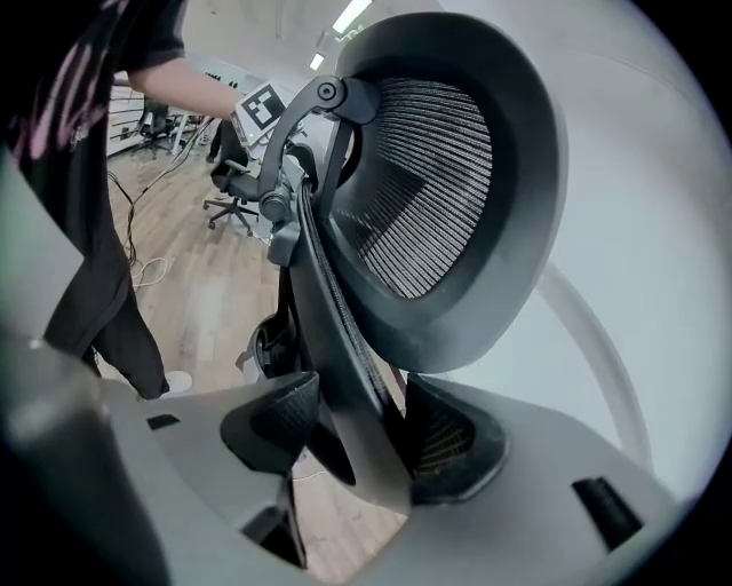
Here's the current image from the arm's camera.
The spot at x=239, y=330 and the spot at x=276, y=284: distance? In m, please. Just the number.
0.522
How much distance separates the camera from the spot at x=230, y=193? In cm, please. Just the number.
119.3
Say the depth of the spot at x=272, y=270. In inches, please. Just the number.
55.7
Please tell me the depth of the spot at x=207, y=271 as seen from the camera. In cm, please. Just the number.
98.0
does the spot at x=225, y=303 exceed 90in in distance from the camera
Nope.
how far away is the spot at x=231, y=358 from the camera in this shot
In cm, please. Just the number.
78.4
